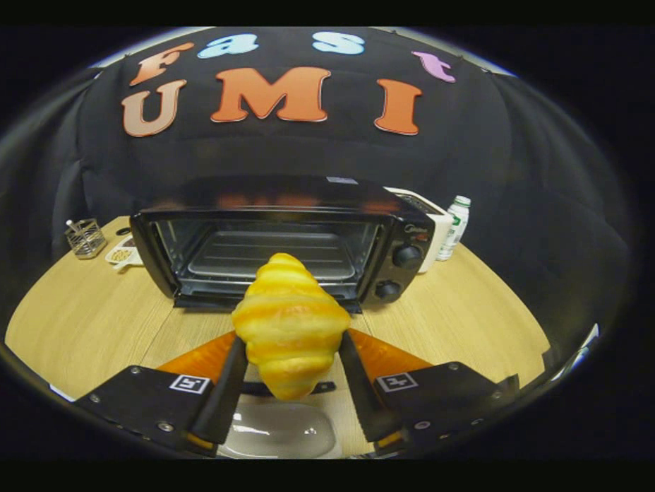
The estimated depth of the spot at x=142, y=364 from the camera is 19 cm.
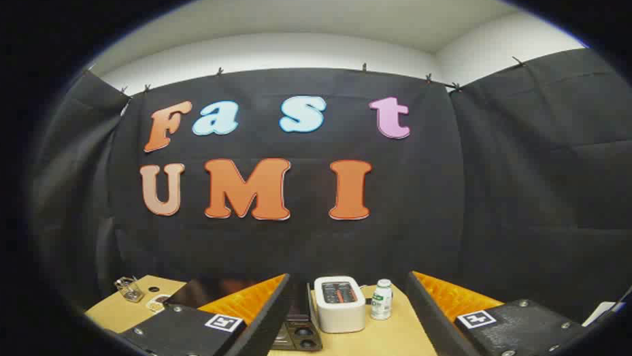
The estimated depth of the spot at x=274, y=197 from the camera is 84 cm.
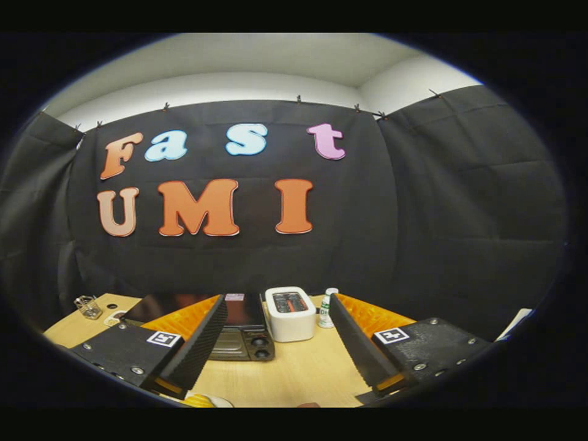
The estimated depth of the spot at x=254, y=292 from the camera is 80 cm.
